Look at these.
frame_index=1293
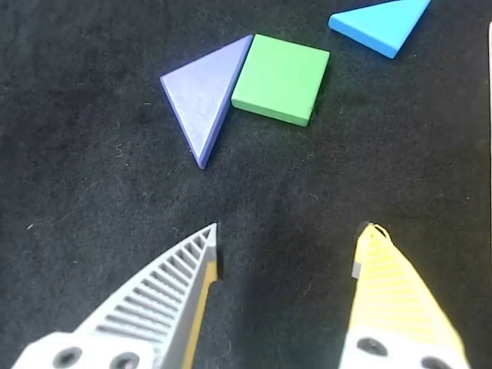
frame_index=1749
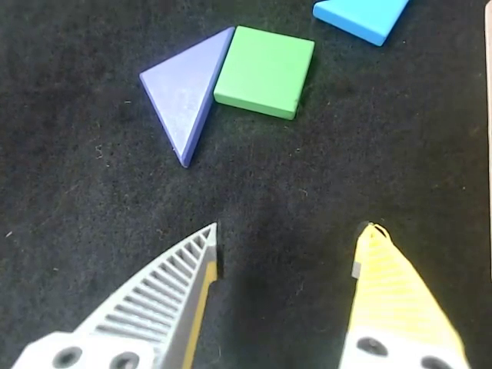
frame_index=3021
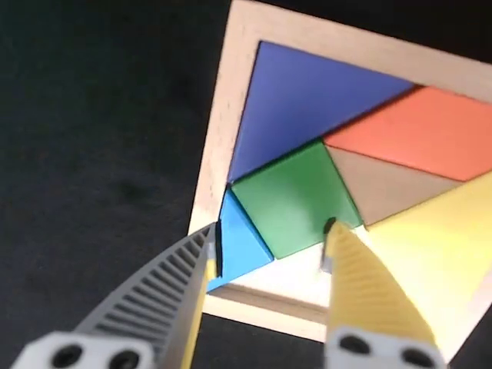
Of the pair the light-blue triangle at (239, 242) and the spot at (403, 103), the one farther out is the light-blue triangle at (239, 242).
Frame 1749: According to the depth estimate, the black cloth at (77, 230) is 157 mm from the camera.
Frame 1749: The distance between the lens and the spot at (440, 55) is 157 mm.
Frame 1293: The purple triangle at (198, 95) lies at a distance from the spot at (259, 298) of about 97 mm.
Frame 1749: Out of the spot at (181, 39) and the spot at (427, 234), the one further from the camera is the spot at (181, 39).
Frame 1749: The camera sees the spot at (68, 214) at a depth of 158 mm.
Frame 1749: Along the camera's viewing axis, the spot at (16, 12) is 177 mm out.
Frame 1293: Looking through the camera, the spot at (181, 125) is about 164 mm away.
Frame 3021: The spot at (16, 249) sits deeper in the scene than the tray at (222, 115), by 34 mm.
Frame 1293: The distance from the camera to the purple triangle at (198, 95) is 165 mm.
